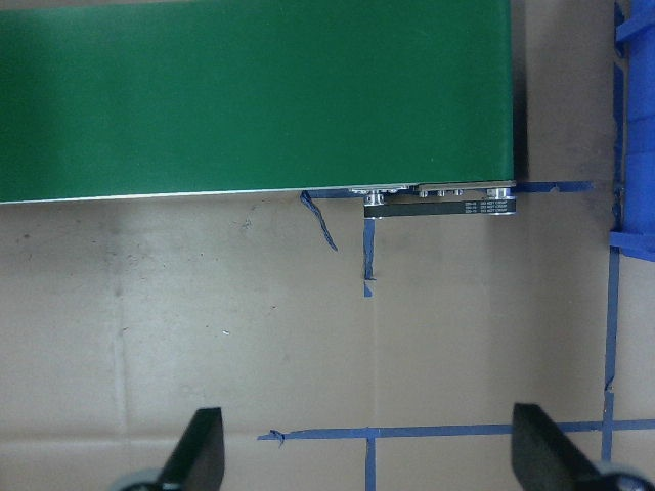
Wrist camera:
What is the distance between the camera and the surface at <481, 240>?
18.1 in.
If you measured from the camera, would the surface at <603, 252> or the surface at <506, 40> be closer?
The surface at <506, 40>.
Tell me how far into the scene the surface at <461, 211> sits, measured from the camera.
15.2 in.
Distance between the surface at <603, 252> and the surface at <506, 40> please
9.0 in.
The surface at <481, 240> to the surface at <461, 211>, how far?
3.4 in.
